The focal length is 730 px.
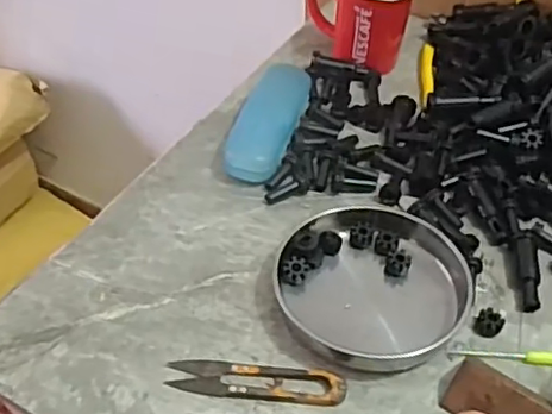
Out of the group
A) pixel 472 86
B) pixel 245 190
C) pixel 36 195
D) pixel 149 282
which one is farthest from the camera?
pixel 36 195

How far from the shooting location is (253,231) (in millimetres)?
594

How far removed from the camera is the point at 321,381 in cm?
49.1

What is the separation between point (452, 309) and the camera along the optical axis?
0.54 metres

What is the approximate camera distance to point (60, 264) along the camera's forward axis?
560 mm

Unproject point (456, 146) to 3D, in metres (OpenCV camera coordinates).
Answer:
(0.162, -0.054, 0.658)

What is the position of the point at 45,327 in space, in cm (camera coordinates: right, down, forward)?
(-16.5, 8.7, 52.0)

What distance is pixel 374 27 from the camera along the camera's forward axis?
0.73m

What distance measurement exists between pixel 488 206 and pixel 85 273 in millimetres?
332

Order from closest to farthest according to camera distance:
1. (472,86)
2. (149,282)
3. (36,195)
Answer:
(149,282)
(472,86)
(36,195)

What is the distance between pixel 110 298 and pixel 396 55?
0.43m

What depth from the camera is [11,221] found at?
1440 mm

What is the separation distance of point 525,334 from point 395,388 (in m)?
0.11

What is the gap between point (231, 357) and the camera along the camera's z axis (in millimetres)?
506

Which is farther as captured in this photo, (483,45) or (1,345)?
(483,45)

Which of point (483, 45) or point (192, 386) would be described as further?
point (483, 45)

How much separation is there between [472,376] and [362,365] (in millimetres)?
73

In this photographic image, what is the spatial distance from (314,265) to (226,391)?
0.13 m

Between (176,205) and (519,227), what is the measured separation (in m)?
0.28

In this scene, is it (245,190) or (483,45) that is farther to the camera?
(483,45)

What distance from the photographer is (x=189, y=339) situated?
0.52m

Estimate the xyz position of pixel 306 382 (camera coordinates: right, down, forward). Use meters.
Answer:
(0.020, 0.118, 0.491)

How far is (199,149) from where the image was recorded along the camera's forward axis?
2.185ft
